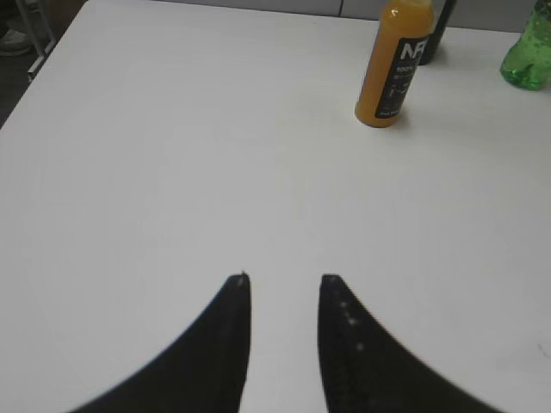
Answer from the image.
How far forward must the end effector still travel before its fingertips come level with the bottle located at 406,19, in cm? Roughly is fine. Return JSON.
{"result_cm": 32}
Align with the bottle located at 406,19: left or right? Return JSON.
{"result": "right"}
